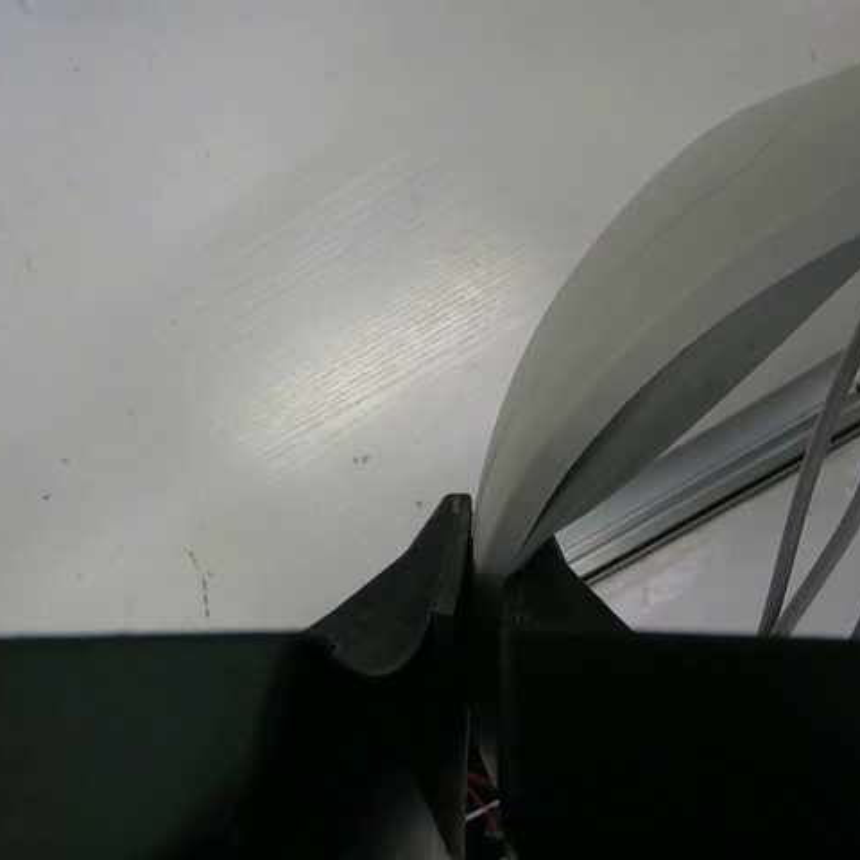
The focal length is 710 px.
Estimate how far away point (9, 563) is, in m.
0.412
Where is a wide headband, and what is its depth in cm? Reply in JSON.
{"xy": [705, 269], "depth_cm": 8.1}
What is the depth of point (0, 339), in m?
0.390
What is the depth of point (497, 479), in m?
0.103
